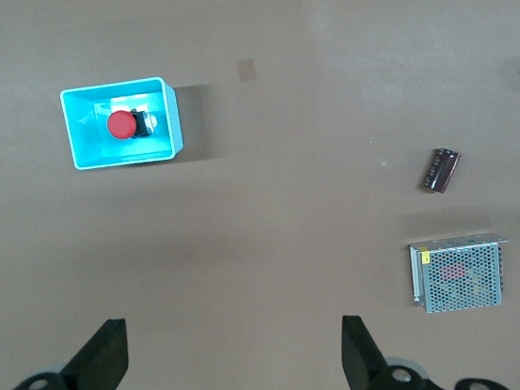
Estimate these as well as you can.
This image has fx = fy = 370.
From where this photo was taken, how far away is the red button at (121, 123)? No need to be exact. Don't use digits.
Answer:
Forty-nine centimetres.
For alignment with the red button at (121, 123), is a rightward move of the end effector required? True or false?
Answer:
False.
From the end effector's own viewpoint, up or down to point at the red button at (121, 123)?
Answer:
Up.
